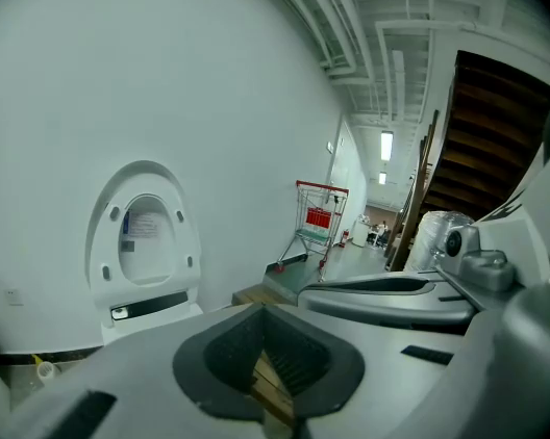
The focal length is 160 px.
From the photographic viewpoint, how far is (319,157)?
5.500 ft

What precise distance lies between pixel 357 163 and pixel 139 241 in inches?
147.03

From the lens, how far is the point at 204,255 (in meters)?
0.833

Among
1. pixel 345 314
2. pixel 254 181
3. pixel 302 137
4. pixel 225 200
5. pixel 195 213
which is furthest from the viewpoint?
pixel 302 137

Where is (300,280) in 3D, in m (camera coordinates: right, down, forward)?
(0.249, 0.581, 1.442)

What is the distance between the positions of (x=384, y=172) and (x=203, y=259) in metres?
5.012

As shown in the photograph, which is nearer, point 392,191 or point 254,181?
point 254,181

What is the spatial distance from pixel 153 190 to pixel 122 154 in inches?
7.43

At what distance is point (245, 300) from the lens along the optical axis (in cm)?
109.9

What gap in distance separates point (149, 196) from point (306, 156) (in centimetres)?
134.4

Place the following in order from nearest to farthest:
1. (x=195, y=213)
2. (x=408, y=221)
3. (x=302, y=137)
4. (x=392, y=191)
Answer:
1. (x=195, y=213)
2. (x=302, y=137)
3. (x=408, y=221)
4. (x=392, y=191)

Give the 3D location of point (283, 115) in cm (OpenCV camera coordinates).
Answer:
(7.6, -78.1, 107.7)

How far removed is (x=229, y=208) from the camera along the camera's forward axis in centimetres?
90.1

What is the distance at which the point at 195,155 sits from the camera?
65.8 centimetres

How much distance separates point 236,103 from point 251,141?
239 mm

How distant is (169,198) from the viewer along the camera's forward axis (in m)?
0.555

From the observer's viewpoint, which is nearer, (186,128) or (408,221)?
(186,128)

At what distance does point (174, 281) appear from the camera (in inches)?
20.07

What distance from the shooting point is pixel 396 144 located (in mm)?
2883

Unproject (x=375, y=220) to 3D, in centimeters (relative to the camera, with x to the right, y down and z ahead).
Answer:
(292.8, -0.2, 422.9)

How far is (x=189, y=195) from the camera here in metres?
0.680

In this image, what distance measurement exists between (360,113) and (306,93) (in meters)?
1.668

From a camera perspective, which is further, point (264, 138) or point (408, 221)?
point (408, 221)
